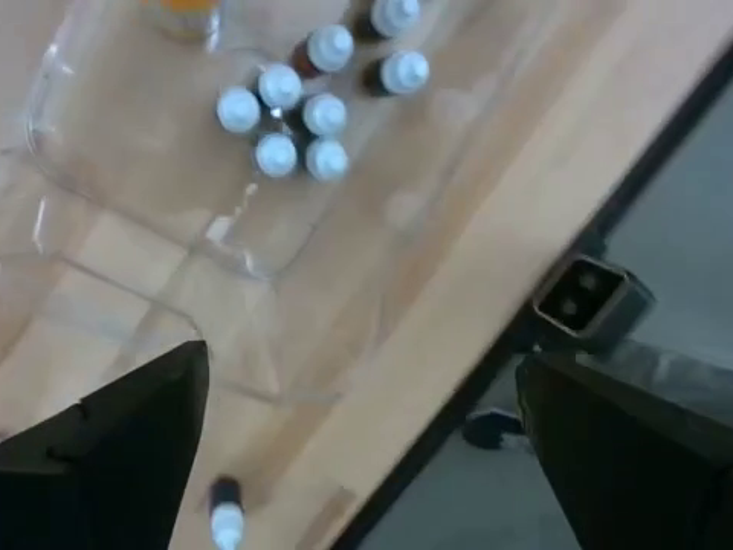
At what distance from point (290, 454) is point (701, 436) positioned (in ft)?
0.860

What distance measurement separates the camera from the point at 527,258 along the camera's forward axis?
309 millimetres

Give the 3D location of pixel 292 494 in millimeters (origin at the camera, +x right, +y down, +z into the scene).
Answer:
(-47, 139, 309)

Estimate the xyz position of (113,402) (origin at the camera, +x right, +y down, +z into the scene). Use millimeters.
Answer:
(-38, 19, 71)

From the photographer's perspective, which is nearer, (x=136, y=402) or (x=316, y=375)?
(x=136, y=402)

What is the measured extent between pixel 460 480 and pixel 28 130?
0.325m

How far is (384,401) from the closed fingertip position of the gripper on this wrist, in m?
0.207

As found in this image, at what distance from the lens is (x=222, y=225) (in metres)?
0.247

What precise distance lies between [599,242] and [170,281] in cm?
25.5

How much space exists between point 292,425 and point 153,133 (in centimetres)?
18.1

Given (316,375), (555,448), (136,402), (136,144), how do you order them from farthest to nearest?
(316,375) > (136,144) > (555,448) > (136,402)

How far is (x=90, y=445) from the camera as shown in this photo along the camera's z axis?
2.31 inches

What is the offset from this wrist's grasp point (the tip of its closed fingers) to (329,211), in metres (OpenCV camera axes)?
(-0.021, -0.054, 0.152)

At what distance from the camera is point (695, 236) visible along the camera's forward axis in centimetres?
33.7

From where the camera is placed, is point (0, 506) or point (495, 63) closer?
point (0, 506)

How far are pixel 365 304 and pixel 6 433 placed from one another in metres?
0.206

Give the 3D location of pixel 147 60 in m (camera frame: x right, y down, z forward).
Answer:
(-0.099, -0.097, 0.215)

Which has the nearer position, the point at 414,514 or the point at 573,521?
the point at 573,521

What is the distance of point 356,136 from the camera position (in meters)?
0.255

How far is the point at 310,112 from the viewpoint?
20.7cm

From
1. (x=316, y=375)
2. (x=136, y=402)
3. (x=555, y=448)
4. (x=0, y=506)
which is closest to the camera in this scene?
(x=0, y=506)

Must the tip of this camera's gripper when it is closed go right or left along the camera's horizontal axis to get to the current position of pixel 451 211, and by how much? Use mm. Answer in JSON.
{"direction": "right", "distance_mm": 47}

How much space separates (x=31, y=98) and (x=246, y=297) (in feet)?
0.444

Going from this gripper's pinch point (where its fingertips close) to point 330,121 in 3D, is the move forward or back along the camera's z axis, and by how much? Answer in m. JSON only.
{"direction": "forward", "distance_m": 0.094}

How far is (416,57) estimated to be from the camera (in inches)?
8.10

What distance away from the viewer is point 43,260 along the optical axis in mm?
226

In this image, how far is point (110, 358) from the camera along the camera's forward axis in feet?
0.819
